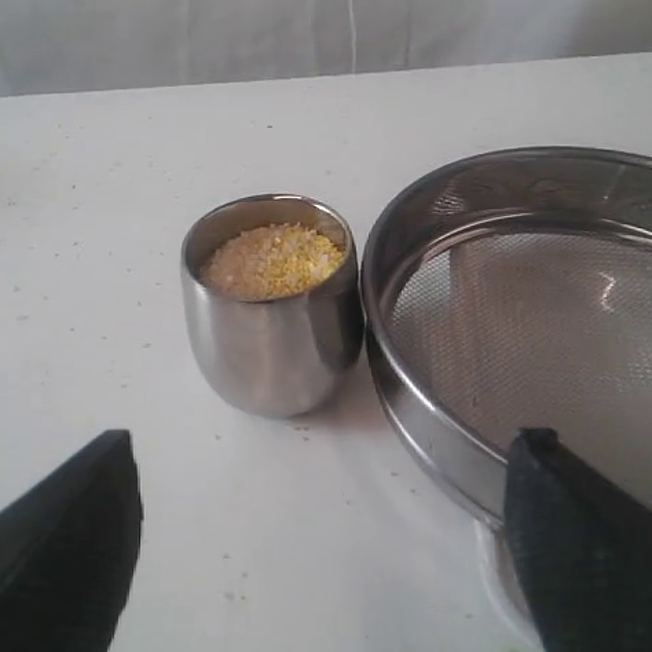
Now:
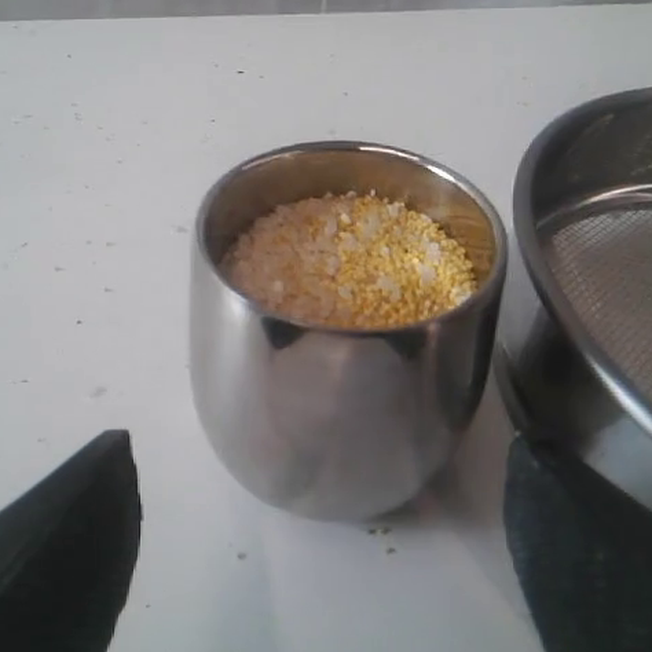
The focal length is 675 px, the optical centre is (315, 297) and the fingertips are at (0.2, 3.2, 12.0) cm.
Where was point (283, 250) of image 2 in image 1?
[237, 258]
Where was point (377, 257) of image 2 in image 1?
[289, 262]
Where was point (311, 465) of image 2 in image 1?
[248, 381]
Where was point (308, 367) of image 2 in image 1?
[235, 325]
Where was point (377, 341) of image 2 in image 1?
[269, 306]
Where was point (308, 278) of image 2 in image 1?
[247, 274]
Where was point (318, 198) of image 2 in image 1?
[265, 227]
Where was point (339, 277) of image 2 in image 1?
[264, 273]
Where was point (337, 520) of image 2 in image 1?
[276, 419]
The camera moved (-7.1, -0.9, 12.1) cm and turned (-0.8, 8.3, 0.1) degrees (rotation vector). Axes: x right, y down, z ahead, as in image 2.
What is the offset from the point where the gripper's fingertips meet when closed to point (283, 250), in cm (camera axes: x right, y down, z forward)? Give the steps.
Match in image 1: (237, 258)
Lens distortion: small
Without the rotation = (237, 258) rotated by (0.8, -8.3, -0.1) degrees = (135, 248)
Shift in x = 135 - 283 = -148 px
Pixels from centre = 135 - 315 = -180 px
Depth = (focal length * move right - pixels from centre * move ahead) / shift = (675 * (-7.1) - (-180) * 12.1) / (-148) = (-4792.5 - (-2178)) / (-148) = -2614.5 / (-148) = 17.7 cm
Right of the camera = (x - centre x) * depth / focal length = (283 - 315) * 17.7 / 675 = -0.8 cm
Down from the camera = (y - centre y) * depth / focal length = (250 - 297) * 17.7 / 675 = -1.2 cm
From the fingertips = (right, down, depth) - fingertips = (-0.8, -1.2, 17.7) - (0.2, 3.2, 12.0) = (-1.0, -4.4, 5.7) cm
Between the fingers? no
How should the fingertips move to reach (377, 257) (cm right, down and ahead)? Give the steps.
Match in image 1: (289, 262)
Lens distortion: small
Without the rotation = (289, 262) rotated by (0.8, -8.3, -0.1) degrees = (190, 252)
Shift in x = 190 - 377 = -187 px
Pixels from centre = 190 - 315 = -125 px
Depth = (focal length * move right - pixels from centre * move ahead) / shift = (675 * (-7.1) - (-125) * 12.1) / (-187) = (-4792.5 - (-1512.5)) / (-187) = -3280 / (-187) = 17.5 cm
Right of the camera = (x - centre x) * depth / focal length = (377 - 315) * 17.5 / 675 = 1.6 cm
Down from the camera = (y - centre y) * depth / focal length = (257 - 297) * 17.5 / 675 = -1.0 cm
From the fingertips = (right, down, depth) - fingertips = (1.6, -1.0, 17.5) - (0.2, 3.2, 12.0) = (1.4, -4.2, 5.5) cm
Between the fingers? no
